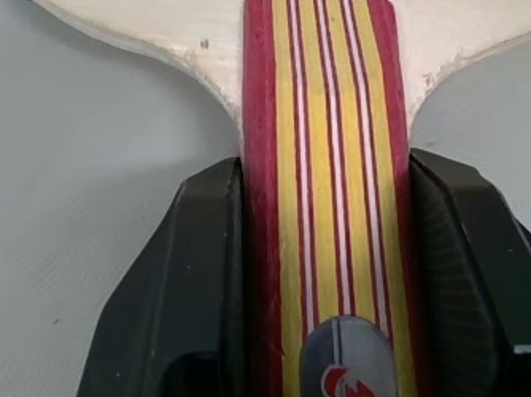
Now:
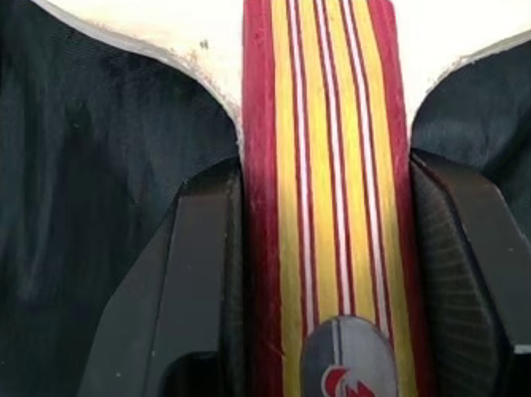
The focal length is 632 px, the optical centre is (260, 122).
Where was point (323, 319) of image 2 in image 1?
moved
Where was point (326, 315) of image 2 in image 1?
moved
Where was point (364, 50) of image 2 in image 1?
moved
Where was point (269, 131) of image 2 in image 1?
moved
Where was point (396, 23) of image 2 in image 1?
moved
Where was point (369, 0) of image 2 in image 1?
moved
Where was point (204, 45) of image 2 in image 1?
moved
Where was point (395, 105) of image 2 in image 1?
moved
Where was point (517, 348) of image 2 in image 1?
on the gripper
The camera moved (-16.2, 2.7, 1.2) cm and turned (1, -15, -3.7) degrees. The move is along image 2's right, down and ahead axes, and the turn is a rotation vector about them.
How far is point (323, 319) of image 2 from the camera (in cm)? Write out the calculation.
Match in image 1: it moved, so can't triangulate
Depth by eye ~ 7.8 cm
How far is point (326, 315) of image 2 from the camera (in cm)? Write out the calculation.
Match in image 1: it moved, so can't triangulate
Depth by eye ~ 7.8 cm
